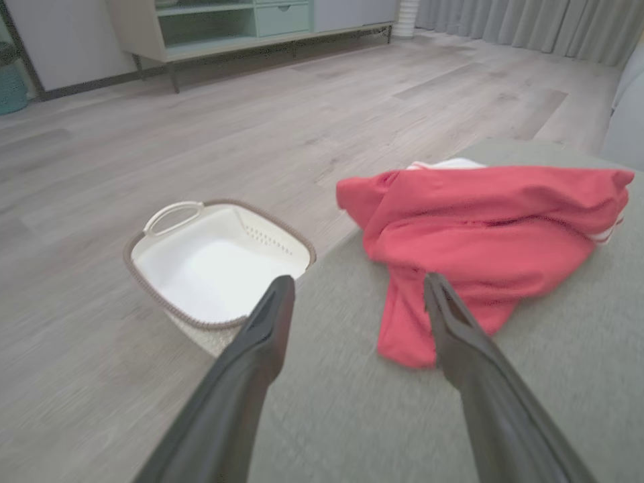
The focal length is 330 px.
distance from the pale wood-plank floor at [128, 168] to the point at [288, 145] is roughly 52 cm
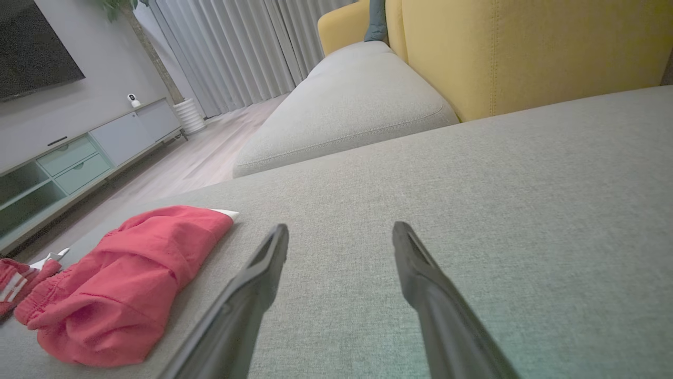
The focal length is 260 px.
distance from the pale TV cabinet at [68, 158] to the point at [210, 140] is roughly 110 cm
